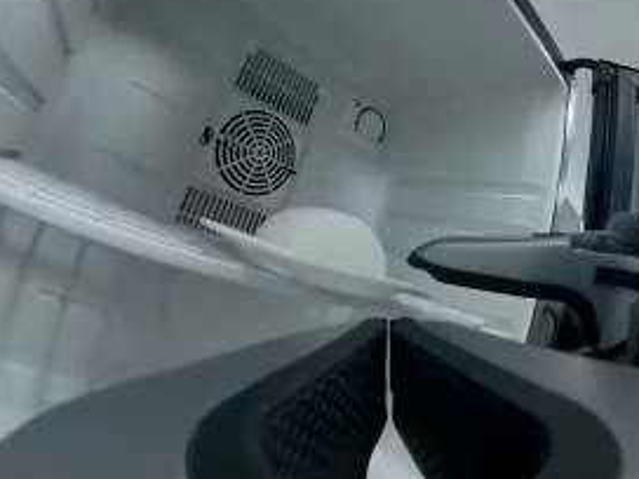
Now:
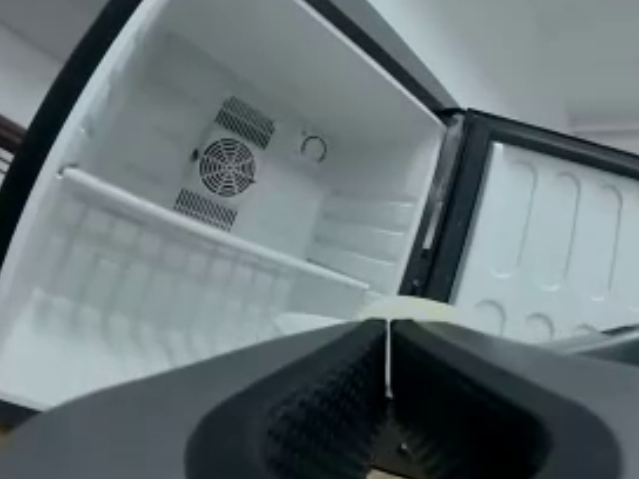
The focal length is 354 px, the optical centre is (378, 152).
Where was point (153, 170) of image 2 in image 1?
[146, 159]
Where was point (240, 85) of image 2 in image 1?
[269, 33]
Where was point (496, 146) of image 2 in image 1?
out of view
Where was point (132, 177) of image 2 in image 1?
[111, 171]
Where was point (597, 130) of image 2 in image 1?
hidden
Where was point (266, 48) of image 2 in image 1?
out of view
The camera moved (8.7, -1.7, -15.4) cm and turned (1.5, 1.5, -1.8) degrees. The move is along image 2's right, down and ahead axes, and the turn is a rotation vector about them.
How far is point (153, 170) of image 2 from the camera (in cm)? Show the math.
In image 1: (146, 159)
Lens distortion: too large to triangulate
Depth by eye ≈ 41.2 cm
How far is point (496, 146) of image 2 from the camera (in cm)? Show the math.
In image 1: out of view, so can't triangulate
Depth by eye ≈ 43.5 cm
